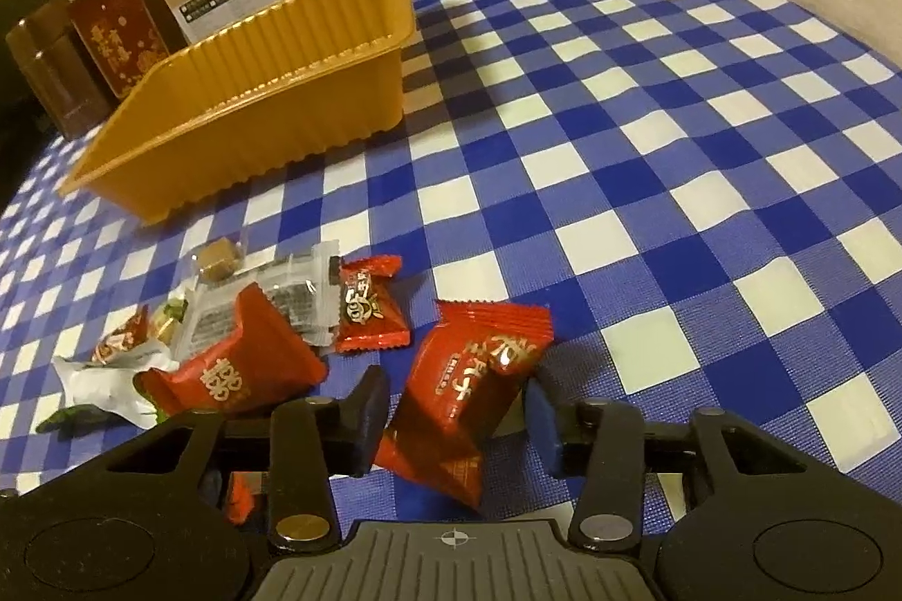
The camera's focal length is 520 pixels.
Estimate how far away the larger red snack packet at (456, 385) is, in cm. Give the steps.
Physical size ≈ 2.9 cm
Edge pixels: (413, 366), (508, 408)
Apparent size = √((508 - 413)² + (408 - 366)²) = 104 px
Distance from the camera = focal length · physical size / apparent size = 520 · 2.9 / 104 = 14.5 cm
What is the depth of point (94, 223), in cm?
38.1
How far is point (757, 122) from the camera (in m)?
0.229
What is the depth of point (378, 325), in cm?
20.4
